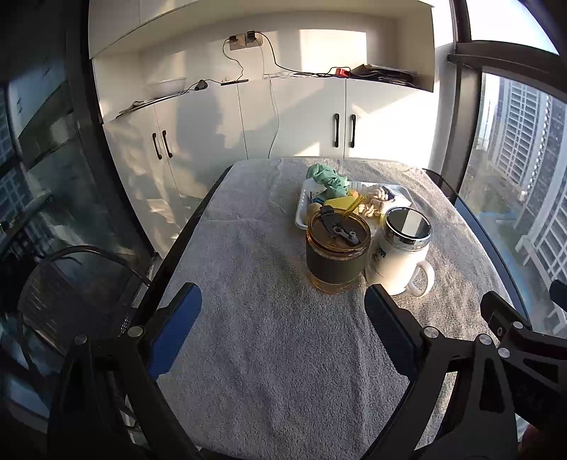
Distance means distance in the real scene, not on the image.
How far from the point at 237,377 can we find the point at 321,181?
40.0cm

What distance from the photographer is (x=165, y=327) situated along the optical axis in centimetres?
7.3

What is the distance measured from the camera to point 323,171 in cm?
43.7

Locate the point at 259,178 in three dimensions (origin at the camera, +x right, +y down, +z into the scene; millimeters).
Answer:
(-66, -144, 641)

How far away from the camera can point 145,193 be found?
39.78 inches

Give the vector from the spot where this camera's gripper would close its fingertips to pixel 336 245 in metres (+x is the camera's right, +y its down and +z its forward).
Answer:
(0.068, -0.011, 0.133)

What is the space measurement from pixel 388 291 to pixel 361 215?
0.691ft

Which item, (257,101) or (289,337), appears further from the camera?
(257,101)

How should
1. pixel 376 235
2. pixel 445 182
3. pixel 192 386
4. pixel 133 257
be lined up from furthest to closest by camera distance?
pixel 133 257 → pixel 445 182 → pixel 376 235 → pixel 192 386

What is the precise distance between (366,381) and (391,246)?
0.184 metres

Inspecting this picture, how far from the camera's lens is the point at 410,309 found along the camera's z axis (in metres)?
0.283

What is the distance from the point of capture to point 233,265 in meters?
0.385

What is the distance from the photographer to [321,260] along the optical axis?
0.275 metres

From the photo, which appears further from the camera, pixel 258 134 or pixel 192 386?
pixel 258 134

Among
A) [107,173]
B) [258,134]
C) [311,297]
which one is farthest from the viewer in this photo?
[107,173]

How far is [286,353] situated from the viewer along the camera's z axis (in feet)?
0.840

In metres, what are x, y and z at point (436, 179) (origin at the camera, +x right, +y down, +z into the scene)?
(0.555, -0.167, 0.629)

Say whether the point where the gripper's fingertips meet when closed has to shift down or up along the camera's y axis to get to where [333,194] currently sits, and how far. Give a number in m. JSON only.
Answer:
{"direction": "up", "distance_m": 0.102}

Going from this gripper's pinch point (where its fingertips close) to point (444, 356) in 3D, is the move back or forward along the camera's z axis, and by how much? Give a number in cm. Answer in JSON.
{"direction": "back", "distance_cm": 8.0}

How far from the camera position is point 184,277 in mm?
367

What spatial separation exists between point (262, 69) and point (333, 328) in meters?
1.169

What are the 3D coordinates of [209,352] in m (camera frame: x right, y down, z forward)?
(-0.101, 0.178, 0.259)

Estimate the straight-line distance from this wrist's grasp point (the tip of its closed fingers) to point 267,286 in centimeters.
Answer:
22.6

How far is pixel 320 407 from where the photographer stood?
193mm

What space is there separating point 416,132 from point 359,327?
78.1cm

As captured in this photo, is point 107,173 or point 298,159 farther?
point 107,173

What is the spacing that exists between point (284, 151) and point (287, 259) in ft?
1.808
